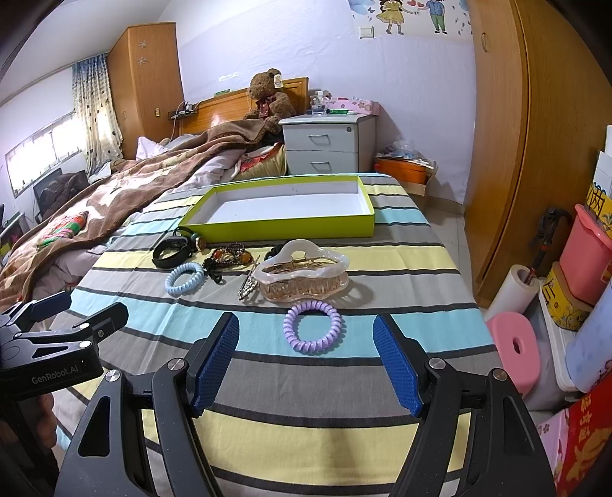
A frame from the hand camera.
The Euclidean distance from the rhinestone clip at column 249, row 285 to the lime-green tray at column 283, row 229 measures 8.9 centimeters.
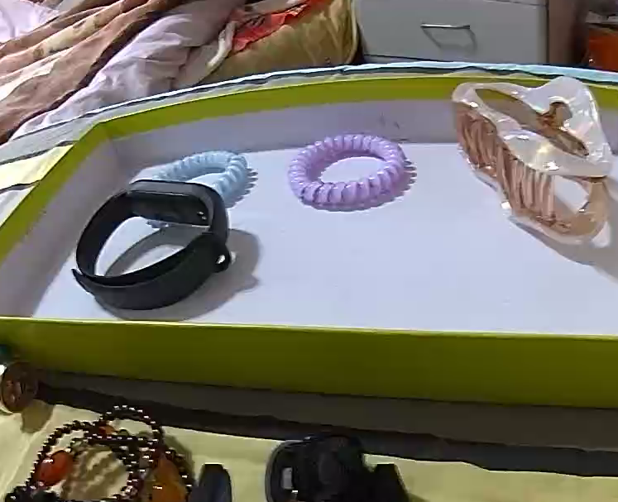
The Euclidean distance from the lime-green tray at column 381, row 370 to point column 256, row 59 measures 83.1 centimeters.
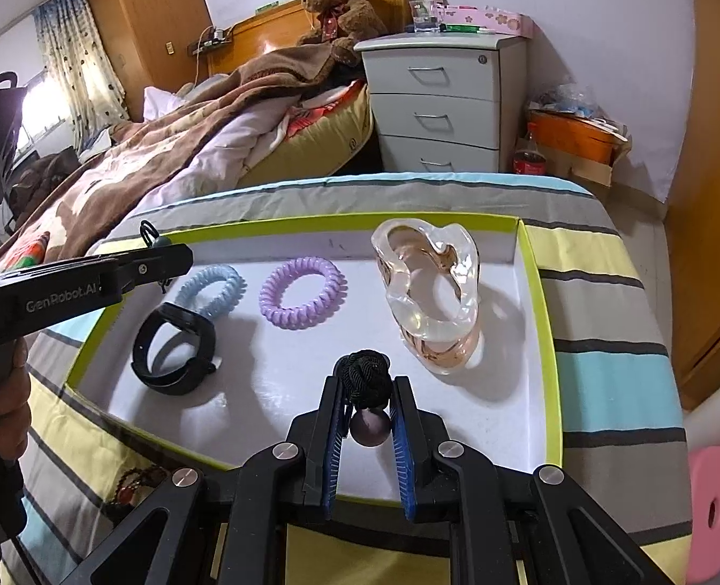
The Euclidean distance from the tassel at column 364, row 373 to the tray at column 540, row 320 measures 8.3 centimeters.
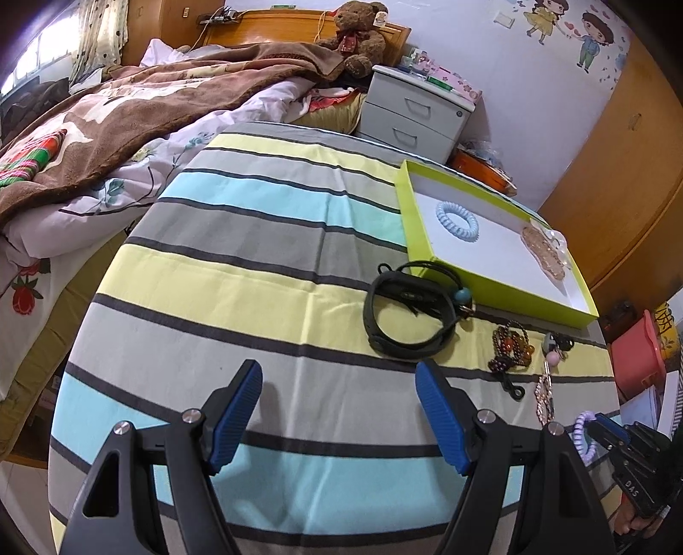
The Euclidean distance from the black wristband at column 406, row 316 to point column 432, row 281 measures 3.0 centimeters.
